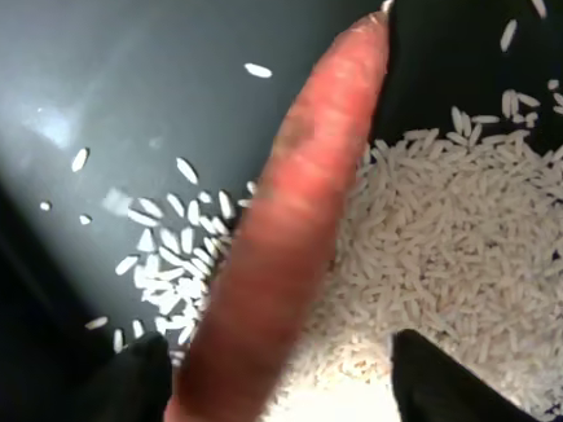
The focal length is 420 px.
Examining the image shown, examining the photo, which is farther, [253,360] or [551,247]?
[551,247]

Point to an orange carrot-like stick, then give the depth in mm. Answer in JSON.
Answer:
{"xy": [286, 216], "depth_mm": 84}

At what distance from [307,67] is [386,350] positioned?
82 mm

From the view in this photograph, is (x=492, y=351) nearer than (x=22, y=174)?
No

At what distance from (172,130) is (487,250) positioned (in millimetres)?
92

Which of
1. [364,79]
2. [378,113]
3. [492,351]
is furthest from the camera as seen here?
[492,351]

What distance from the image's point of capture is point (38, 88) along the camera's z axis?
0.319 feet

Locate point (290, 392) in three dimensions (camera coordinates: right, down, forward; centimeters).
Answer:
(0.3, 5.4, 12.5)

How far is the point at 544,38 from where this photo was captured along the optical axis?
0.11m

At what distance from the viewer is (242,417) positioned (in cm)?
8.8

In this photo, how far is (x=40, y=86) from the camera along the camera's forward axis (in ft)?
0.32

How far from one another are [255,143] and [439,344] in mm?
80

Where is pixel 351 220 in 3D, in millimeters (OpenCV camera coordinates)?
(19, 3, 113)

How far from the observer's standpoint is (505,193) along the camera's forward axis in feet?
0.38

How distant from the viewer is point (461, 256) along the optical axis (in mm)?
119

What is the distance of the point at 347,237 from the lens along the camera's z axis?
11.4 cm

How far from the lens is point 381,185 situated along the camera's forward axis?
0.11 m

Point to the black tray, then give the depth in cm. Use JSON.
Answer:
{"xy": [53, 100], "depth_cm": 9.8}
